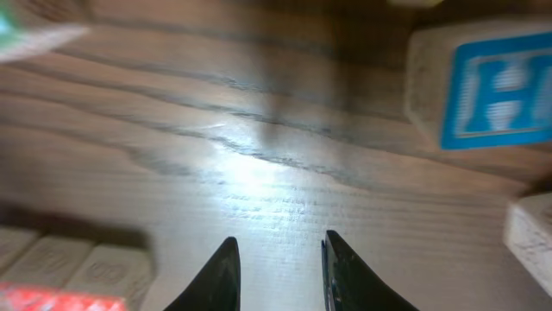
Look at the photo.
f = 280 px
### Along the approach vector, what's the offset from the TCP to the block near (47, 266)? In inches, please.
1.2

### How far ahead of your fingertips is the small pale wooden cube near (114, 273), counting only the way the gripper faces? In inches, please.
1.3

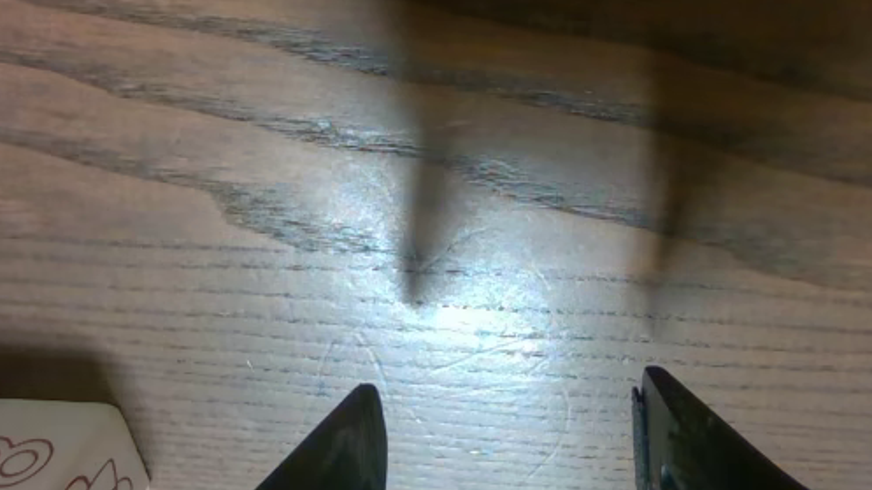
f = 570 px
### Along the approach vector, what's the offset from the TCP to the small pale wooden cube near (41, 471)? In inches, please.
0.4

